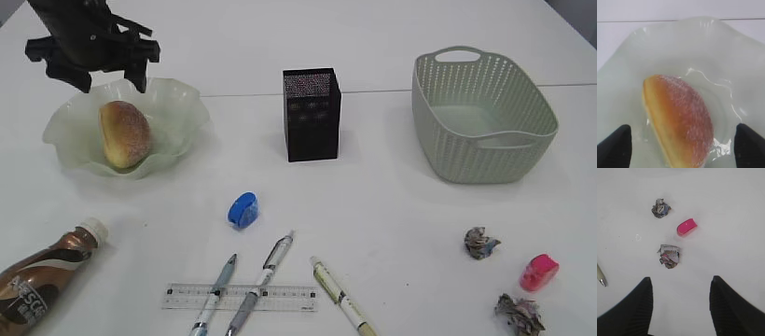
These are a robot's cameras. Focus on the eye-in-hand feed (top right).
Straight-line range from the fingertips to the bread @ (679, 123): 2.9 cm.
